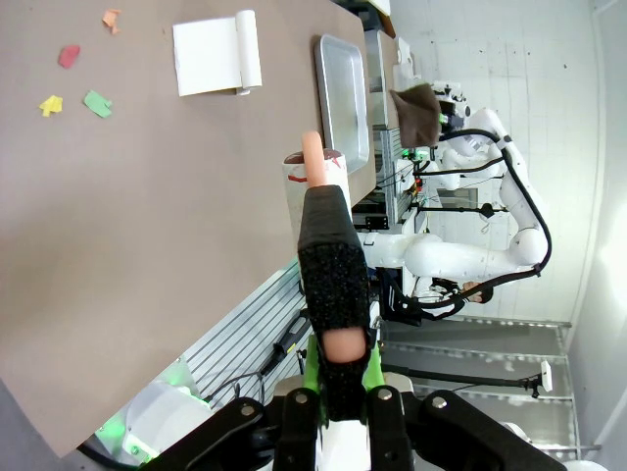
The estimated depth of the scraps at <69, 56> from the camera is 27 cm.
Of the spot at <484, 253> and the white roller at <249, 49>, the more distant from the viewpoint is the spot at <484, 253>.
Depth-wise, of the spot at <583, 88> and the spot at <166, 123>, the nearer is the spot at <166, 123>.
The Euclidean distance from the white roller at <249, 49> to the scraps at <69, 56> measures 23 cm.
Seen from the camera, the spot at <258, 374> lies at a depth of 86 cm.
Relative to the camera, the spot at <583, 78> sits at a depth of 261 cm.
